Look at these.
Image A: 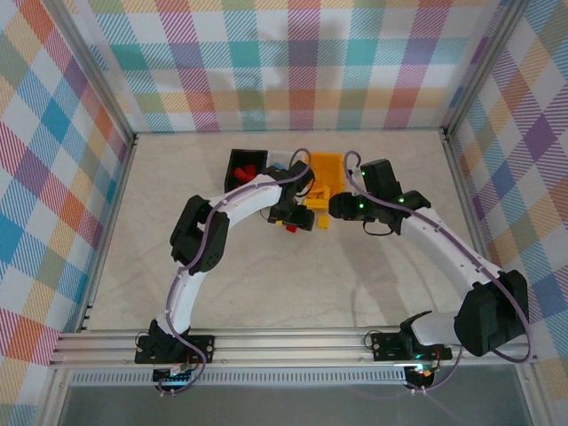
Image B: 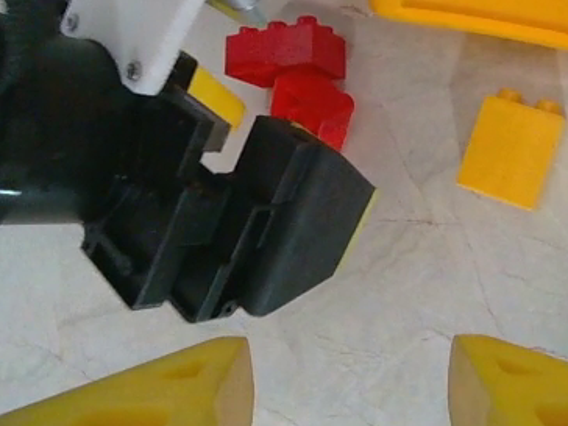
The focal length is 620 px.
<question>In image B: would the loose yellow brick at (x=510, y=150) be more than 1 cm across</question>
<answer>yes</answer>
